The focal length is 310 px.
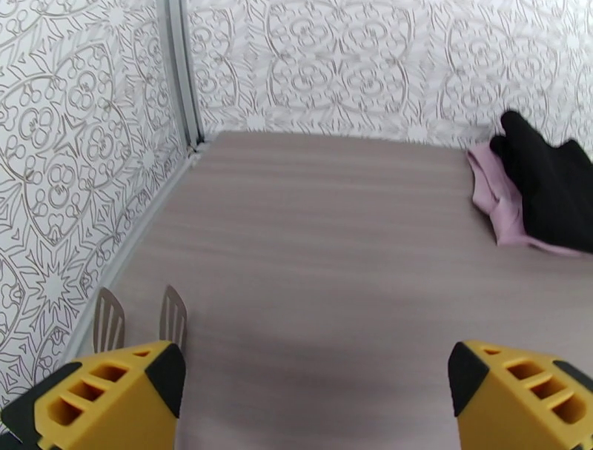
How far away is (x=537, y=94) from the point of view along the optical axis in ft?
1.12

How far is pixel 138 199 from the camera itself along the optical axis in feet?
1.18

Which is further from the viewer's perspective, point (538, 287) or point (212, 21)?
point (212, 21)

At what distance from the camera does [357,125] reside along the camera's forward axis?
43.1 centimetres

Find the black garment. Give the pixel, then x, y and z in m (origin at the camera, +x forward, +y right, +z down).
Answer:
(552, 189), at (0.234, 0.244, -0.029)

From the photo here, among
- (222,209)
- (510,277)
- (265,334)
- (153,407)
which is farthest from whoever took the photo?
(222,209)

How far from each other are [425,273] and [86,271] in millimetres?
341

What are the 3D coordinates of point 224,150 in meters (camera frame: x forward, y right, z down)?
(0.408, -0.115, -0.092)

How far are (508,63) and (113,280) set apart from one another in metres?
0.55

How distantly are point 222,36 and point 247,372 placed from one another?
409mm

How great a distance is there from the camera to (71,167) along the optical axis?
236mm

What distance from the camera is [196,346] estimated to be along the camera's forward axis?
0.653 ft

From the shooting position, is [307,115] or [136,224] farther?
[307,115]

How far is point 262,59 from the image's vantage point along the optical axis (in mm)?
386

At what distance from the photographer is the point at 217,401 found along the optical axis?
168mm

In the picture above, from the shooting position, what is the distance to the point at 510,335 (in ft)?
0.64

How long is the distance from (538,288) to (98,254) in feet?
1.51

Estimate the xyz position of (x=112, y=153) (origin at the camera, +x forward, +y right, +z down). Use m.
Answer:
(0.298, -0.227, -0.074)
